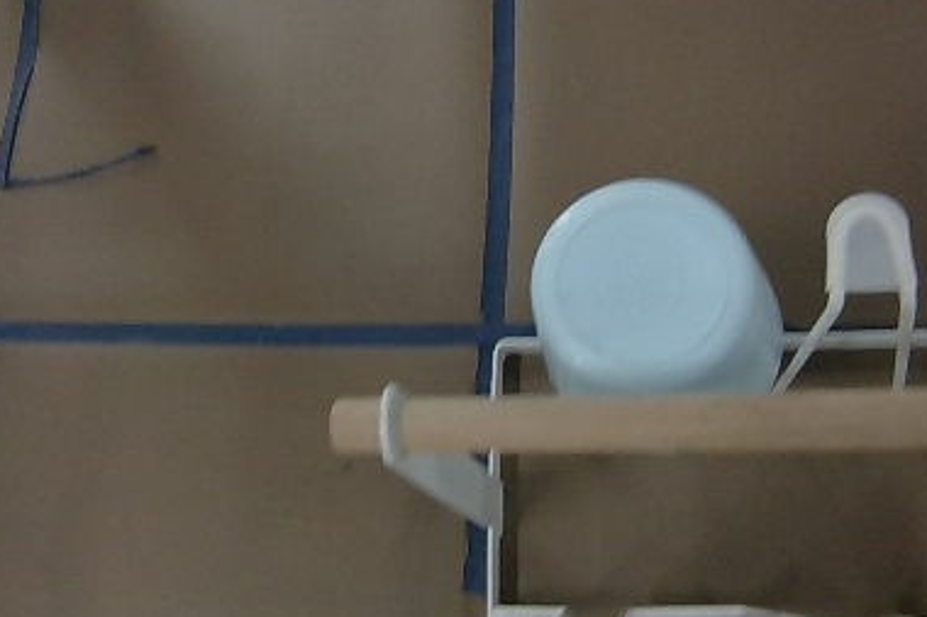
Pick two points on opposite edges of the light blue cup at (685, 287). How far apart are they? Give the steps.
Real size: about 6.5 cm
Endpoints: (533, 287), (772, 287)
Size in pixels = 772 - 533 = 239 px
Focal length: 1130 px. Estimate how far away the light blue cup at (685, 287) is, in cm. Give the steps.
Depth = focal length * real size / size in pixels = 1130 * 6.5 / 239 = 30.7 cm
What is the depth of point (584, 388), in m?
0.31
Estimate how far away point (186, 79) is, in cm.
53.7
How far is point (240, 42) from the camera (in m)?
0.54
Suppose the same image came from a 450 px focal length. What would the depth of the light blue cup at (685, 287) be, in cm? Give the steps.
Depth = focal length * real size / size in pixels = 450 * 6.5 / 239 = 12.2 cm
